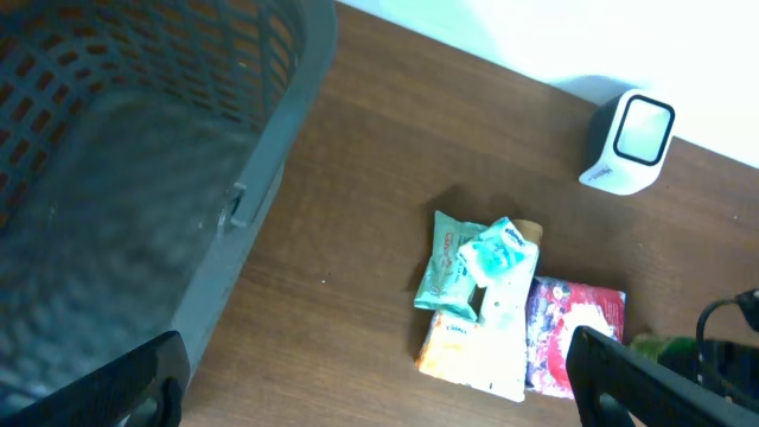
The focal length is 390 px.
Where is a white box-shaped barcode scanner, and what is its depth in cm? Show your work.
Location: (633, 120)
Edge pixels: (611, 193), (642, 93)
Size in pixels = √((642 − 611)² + (193 − 93)²) = 105 px
True size ≈ 14.1 cm
Depth = focal length × true size ÷ size in pixels = 390 × 14.1 ÷ 105 = 52.4 cm
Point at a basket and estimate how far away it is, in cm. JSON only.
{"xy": [159, 90], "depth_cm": 44.4}
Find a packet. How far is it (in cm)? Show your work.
Location: (446, 286)
Edge pixels: (444, 311), (465, 221)
Size in pixels = √((465 − 444)² + (311 − 221)²) = 92 px
True size ≈ 11.7 cm
Depth = focal length × true size ÷ size in pixels = 390 × 11.7 ÷ 92 = 49.6 cm
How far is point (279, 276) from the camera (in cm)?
46.4
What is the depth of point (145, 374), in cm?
7.9
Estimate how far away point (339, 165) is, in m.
0.508
